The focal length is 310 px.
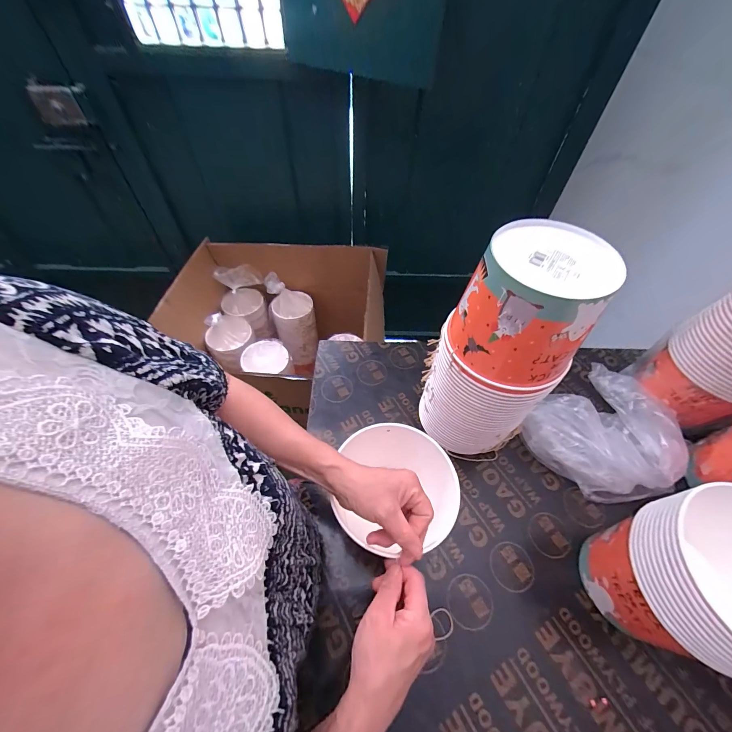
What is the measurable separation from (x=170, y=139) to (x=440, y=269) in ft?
3.702

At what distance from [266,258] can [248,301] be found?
18.4cm

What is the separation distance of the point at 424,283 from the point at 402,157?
0.565 m

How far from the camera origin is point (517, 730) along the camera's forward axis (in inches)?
14.48

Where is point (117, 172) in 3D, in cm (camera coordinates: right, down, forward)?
(-91.2, -71.1, 115.5)

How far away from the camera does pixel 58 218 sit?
4.179ft

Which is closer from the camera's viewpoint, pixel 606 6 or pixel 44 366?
pixel 44 366

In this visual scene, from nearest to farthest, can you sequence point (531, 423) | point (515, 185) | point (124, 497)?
point (124, 497), point (531, 423), point (515, 185)

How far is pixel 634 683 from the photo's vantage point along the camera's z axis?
398 millimetres

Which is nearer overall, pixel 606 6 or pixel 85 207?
pixel 606 6

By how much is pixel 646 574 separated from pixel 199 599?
44.8 cm

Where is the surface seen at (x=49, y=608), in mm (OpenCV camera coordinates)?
(-138, 106, 138)

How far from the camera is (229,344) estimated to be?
46.55 inches

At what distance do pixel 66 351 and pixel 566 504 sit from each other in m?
0.650

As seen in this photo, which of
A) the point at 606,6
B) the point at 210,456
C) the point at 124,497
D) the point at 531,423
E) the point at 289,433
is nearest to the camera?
the point at 124,497

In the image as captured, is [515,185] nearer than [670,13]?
No

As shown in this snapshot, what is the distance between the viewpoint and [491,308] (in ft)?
1.102

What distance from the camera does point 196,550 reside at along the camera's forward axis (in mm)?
192

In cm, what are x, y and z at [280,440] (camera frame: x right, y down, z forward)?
(-10.2, 8.8, 37.4)

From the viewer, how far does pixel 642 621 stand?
14.22 inches

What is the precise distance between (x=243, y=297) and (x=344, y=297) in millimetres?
443

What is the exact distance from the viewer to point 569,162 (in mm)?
1101

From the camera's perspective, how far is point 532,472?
1.805 feet
